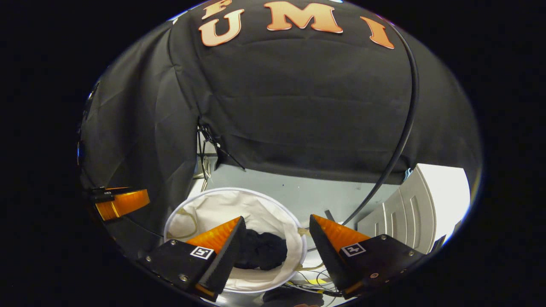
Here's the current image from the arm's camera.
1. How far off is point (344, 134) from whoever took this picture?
about 69.3 cm
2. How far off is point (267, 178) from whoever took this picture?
about 101.0 cm
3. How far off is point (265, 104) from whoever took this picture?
about 69.5 cm
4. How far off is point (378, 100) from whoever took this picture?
about 48.7 cm
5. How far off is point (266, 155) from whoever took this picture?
about 96.3 cm
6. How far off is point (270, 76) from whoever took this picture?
about 57.0 cm
